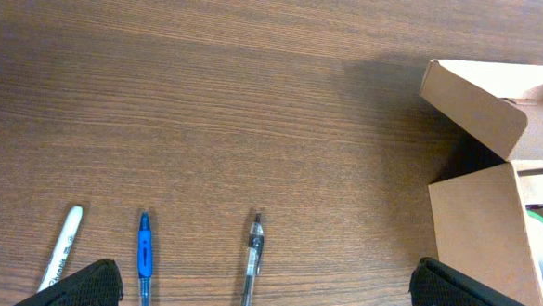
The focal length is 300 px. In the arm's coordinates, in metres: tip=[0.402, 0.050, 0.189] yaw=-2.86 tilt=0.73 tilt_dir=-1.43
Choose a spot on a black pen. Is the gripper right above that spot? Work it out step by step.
Black pen: pixel (252, 265)
Spot straight below the gripper: (243, 257)
Offset right in the image ≈ 0.009 m
Offset up in the image ≈ -0.007 m
Image right, in the arm's axes = (cos(yaw), sin(yaw)) = (cos(-2.86), sin(-2.86)) = (-0.961, -0.278)
Image up, in the arm's axes = (-sin(yaw), cos(yaw)) = (0.278, -0.961)
Move = offset right × image right + offset up × image up = 0.009 × (-0.961, -0.278) + (-0.007) × (0.278, -0.961) = (-0.011, 0.004) m
New position = tip + move = (0.402, 0.050) + (-0.011, 0.004) = (0.391, 0.054) m
Length of the move = √((-0.011)² + 0.004²) = 0.012 m
Lined up (within 0.02 m)? 0.012 < 0.02, so yes
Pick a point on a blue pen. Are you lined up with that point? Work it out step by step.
Blue pen: pixel (145, 271)
Spot straight below the gripper: (243, 257)
Offset right in the image ≈ -0.085 m
Offset up in the image ≈ -0.012 m
Image right, in the arm's axes = (cos(yaw), sin(yaw)) = (cos(-2.86), sin(-2.86)) = (-0.961, -0.278)
Image up, in the arm's axes = (-sin(yaw), cos(yaw)) = (0.278, -0.961)
Move = offset right × image right + offset up × image up = -0.085 × (-0.961, -0.278) + (-0.012) × (0.278, -0.961) = (0.078, 0.035) m
New position = tip + move = (0.402, 0.050) + (0.078, 0.035) = (0.480, 0.085) m
Length of the move = √(0.078² + 0.035²) = 0.085 m
Lined up (within 0.02 m)? 0.085 ≥ 0.02, so no
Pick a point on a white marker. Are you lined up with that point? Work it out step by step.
White marker: pixel (61, 260)
Spot straight below the gripper: (243, 257)
Offset right in the image ≈ -0.154 m
Offset up in the image ≈ -0.004 m
Image right, in the arm's axes = (cos(yaw), sin(yaw)) = (cos(-2.86), sin(-2.86)) = (-0.961, -0.278)
Image up, in the arm's axes = (-sin(yaw), cos(yaw)) = (0.278, -0.961)
Move = offset right × image right + offset up × image up = -0.154 × (-0.961, -0.278) + (-0.004) × (0.278, -0.961) = (0.147, 0.047) m
New position = tip + move = (0.402, 0.050) + (0.147, 0.047) = (0.549, 0.097) m
Length of the move = √(0.147² + 0.047²) = 0.154 m
Lined up (within 0.02 m)? 0.154 ≥ 0.02, so no
